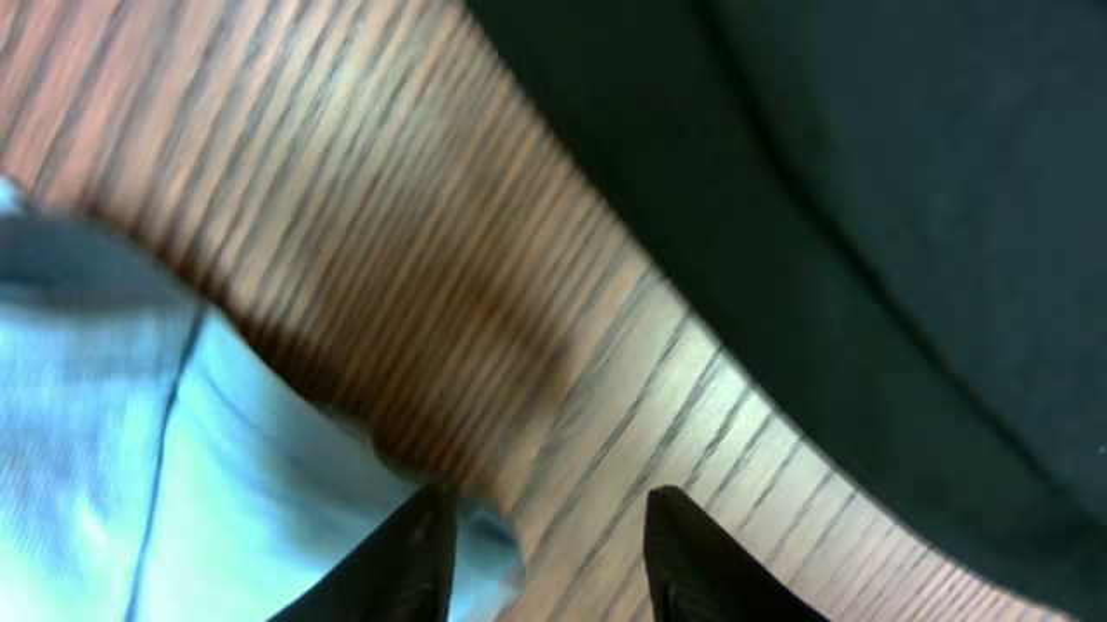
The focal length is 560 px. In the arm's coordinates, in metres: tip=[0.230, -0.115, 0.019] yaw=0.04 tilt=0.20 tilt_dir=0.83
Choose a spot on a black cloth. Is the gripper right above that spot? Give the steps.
Black cloth: pixel (839, 152)
Spot straight below the gripper: (530, 431)
Offset right in the picture ≈ 0.059 m
Offset up in the picture ≈ 0.059 m
Picture right, in the arm's axes = (cos(yaw), sin(yaw)) = (cos(0.04), sin(0.04)) = (0.999, 0.040)
Picture up, in the arm's axes = (-sin(yaw), cos(yaw)) = (-0.040, 0.999)
Move = offset right × picture right + offset up × picture up = 0.059 × (0.999, 0.040) + 0.059 × (-0.040, 0.999) = (0.057, 0.061) m
New position = tip + move = (0.230, -0.115) + (0.057, 0.061) = (0.287, -0.054) m
Distance to move = √(0.057² + 0.061²) = 0.083 m
Lined up (within 0.02 m)? 0.083 ≥ 0.02, so no
